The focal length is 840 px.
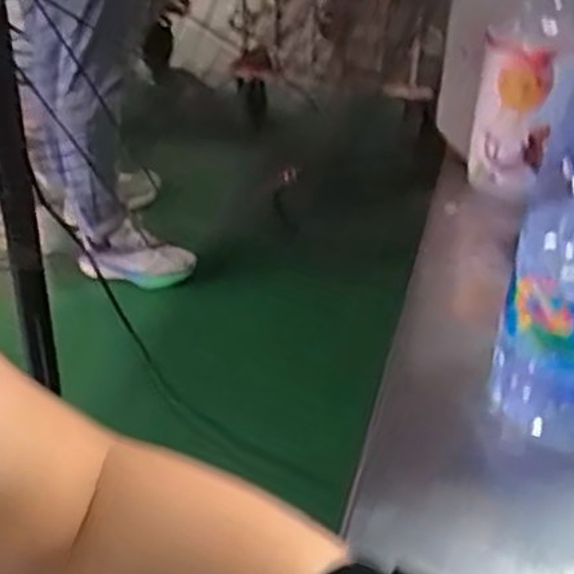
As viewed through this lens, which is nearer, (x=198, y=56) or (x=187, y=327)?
(x=187, y=327)

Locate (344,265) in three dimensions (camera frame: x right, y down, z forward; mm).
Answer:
(119, -45, 1826)

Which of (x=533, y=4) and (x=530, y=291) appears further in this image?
(x=533, y=4)

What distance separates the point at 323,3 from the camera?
2.346 m

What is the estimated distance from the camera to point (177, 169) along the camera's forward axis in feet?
6.101

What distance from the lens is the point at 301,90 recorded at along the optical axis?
8.286 feet

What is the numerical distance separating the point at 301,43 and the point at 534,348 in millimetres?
2099

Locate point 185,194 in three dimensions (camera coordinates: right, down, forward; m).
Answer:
(-0.230, -0.206, 1.865)

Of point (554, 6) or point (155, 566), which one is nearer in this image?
point (155, 566)

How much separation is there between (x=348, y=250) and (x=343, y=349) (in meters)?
0.219

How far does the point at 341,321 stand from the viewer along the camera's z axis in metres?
1.801

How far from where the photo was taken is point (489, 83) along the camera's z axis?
2.118 ft

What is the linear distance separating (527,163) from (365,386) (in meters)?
1.196

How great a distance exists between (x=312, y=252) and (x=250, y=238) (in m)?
0.138

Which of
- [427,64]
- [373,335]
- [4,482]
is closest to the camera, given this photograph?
[4,482]

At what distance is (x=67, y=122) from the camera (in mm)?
1592

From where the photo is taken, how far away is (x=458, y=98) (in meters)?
0.733

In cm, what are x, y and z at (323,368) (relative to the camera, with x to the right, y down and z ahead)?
(7.4, 17.7, 181.9)

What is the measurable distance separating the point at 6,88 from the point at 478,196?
0.445m

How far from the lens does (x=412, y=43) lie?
91.99 inches

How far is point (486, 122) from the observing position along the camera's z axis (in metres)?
0.660

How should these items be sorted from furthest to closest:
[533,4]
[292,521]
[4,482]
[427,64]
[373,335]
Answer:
[427,64]
[373,335]
[533,4]
[292,521]
[4,482]

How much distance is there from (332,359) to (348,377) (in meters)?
0.052
